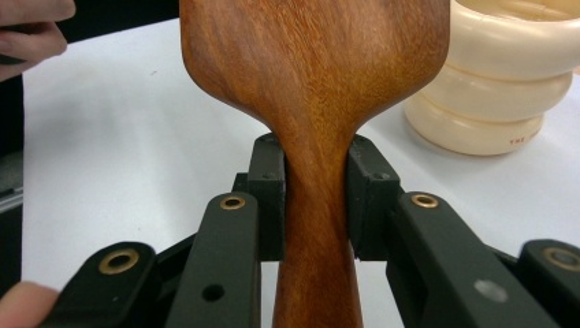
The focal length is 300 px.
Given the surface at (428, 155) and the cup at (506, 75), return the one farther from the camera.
the surface at (428, 155)
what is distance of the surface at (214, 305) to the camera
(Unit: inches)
1.9 inches
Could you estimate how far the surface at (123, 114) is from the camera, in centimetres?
29.2 centimetres
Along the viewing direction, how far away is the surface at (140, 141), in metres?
0.263 metres
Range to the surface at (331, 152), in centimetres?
9.5 centimetres
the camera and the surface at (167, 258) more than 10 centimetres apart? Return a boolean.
false
